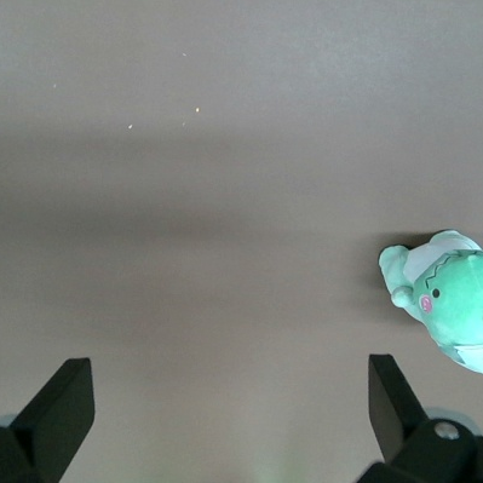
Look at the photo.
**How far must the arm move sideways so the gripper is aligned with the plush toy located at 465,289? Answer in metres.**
Looks like 0.193 m to the right.

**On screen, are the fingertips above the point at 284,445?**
Yes.

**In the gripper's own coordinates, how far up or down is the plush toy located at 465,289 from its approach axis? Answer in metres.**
Go 0.053 m down.

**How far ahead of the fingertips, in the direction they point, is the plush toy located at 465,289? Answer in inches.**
Approx. 9.5 in.

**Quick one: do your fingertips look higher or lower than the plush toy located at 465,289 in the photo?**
In the photo, the fingertips appear lower than the plush toy located at 465,289.

